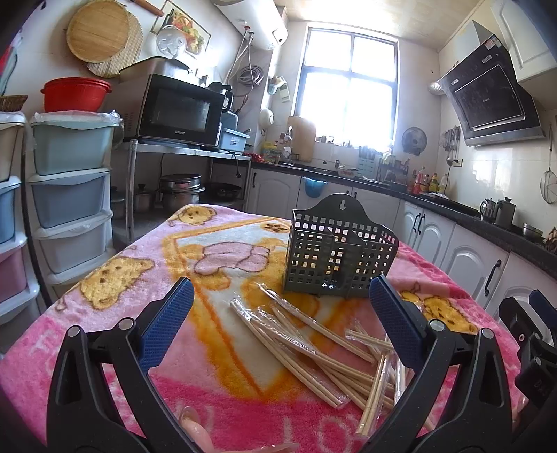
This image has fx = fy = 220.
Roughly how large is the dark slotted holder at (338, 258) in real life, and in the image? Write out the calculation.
Real size: about 17.4 cm
Edges: (336, 296), (349, 195)
Size in pixels = sqrt((349 - 336)^2 + (296 - 195)^2) = 102 px
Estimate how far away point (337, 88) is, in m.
2.006
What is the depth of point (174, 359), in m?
0.167
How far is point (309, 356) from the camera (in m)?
0.199
